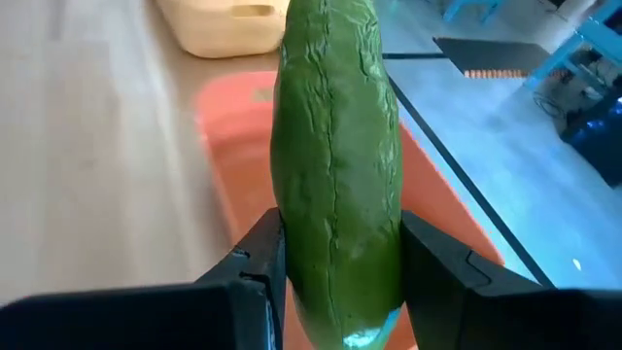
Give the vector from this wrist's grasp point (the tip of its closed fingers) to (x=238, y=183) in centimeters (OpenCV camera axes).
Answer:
(-7.1, -1.2, 15.2)

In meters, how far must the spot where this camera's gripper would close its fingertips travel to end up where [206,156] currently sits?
0.195

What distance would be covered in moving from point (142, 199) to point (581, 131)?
2598 mm

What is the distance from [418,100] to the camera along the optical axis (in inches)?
76.95

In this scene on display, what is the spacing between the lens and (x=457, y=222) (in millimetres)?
201

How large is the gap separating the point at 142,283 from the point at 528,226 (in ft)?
5.880

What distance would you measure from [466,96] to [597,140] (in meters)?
0.813

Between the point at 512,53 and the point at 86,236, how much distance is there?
3489 mm

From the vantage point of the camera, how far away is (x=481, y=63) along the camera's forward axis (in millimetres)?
2543

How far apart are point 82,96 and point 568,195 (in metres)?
2.235

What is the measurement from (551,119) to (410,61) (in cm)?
110.9

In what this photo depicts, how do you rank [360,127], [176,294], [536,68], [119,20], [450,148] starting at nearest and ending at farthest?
[176,294] < [360,127] < [119,20] < [450,148] < [536,68]

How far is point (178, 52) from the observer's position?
34.1cm

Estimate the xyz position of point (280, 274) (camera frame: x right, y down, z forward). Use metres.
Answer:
(-0.008, 0.026, 0.084)

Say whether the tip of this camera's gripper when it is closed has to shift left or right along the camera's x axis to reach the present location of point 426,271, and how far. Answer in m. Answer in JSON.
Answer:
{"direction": "right", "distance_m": 0.019}

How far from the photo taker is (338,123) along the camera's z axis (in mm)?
88

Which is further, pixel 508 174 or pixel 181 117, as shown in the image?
pixel 508 174

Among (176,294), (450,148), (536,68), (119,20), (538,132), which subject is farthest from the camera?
(536,68)

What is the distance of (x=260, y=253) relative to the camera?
0.249 feet

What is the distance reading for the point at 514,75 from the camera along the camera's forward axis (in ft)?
8.443

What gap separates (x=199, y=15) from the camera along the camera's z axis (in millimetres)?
299

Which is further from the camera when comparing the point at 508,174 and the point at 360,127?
the point at 508,174

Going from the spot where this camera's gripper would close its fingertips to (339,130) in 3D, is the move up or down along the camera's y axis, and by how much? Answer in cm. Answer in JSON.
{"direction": "up", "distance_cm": 3.1}

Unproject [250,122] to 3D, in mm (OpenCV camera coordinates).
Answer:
(-50, -43, 257)

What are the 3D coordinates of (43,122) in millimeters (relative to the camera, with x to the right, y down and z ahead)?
(-212, -43, 248)

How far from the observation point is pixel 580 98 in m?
2.376

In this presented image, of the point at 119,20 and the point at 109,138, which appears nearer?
the point at 109,138
